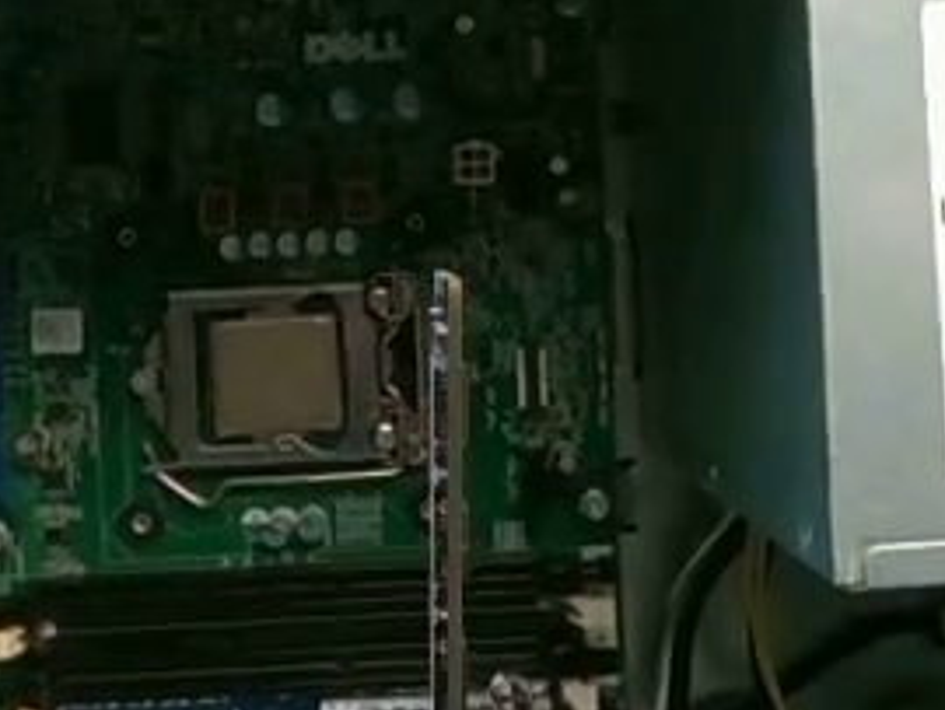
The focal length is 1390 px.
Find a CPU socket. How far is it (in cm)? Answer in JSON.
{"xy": [281, 375], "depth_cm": 35.6}
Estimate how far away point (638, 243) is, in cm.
36.5
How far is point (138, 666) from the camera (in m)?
0.35
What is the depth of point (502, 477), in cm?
36.1
